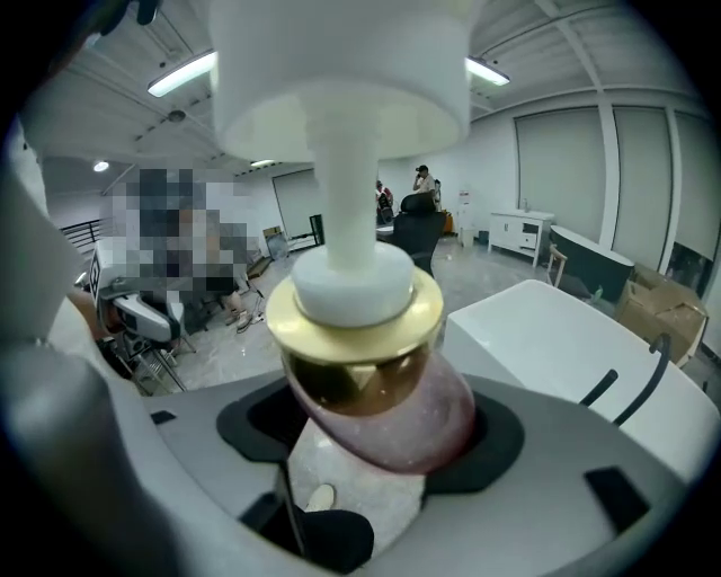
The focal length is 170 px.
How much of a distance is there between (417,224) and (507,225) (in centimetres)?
220.2

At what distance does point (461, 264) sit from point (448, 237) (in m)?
1.906

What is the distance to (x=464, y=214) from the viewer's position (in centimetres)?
319.7

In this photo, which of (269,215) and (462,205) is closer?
(462,205)

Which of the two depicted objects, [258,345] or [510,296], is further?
[258,345]

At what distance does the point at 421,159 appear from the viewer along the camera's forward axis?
417.9cm

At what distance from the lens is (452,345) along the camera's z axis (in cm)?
71.1

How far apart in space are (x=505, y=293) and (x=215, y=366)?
247.1 centimetres

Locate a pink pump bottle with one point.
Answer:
(389, 397)

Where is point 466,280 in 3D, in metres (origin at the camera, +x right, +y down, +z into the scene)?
(1.356, -0.096, 2.042)

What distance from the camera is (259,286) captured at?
10.051 feet

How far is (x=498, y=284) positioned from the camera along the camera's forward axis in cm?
181.0

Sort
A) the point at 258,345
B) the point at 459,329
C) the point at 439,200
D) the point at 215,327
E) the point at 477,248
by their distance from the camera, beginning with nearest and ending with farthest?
the point at 459,329
the point at 258,345
the point at 215,327
the point at 477,248
the point at 439,200

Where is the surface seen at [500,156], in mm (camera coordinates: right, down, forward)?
(2543, -2440, 2170)

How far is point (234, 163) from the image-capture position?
10.125ft

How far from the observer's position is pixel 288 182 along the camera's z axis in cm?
457.1

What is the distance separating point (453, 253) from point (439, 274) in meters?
1.032

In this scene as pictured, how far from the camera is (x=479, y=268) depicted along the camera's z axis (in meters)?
2.255
